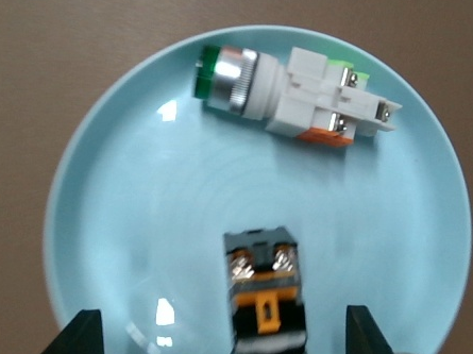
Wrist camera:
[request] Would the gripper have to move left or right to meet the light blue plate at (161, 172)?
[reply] Left.
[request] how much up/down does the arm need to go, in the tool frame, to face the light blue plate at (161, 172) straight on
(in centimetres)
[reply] Up 5.4 cm.
